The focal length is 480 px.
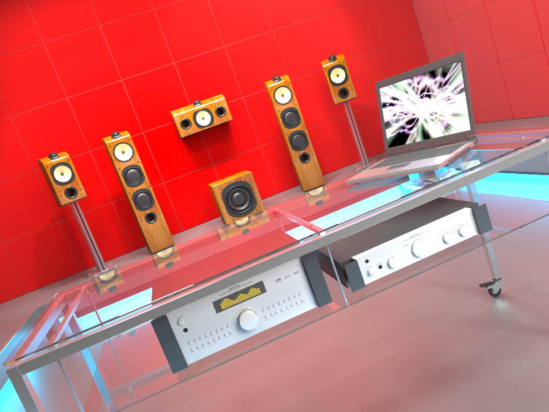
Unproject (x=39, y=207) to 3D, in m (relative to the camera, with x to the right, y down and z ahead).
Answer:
(-2.11, 0.02, 4.26)

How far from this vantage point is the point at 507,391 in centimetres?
141

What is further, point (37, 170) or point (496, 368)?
point (37, 170)

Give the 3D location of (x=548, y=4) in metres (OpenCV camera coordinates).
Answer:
(1.96, -1.44, 3.40)

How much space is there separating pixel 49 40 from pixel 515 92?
4.03m

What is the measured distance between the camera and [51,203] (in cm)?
428

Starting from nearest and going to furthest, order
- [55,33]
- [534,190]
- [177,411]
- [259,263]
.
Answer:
[259,263] < [177,411] < [534,190] < [55,33]

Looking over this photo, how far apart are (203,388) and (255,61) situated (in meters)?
3.33

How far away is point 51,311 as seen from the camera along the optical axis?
1330 mm

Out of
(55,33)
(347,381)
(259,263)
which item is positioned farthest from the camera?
(55,33)

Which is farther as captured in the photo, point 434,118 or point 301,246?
point 434,118

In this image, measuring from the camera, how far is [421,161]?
56.5 inches

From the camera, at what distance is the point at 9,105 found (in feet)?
13.5

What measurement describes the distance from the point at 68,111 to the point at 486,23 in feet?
12.1

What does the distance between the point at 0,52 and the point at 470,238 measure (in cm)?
421

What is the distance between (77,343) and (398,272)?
818 millimetres

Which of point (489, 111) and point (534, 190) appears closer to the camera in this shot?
point (534, 190)

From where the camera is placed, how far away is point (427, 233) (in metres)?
1.28

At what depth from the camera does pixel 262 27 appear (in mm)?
4552

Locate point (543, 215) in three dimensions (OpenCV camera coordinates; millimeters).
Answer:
(747, 28, 1319)

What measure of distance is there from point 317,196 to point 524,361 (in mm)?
838

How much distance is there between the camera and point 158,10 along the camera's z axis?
4321 millimetres

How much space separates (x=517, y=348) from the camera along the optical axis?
158 cm
